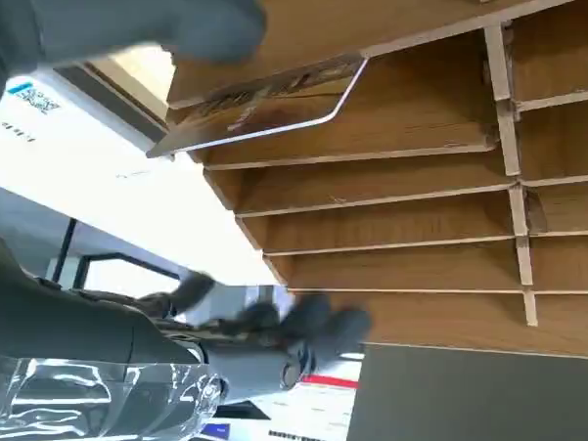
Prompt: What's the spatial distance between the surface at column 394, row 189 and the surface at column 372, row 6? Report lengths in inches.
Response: 2.3

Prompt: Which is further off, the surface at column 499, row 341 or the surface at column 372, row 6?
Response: surface at column 499, row 341

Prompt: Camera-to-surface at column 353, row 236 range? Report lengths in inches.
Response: 6.8

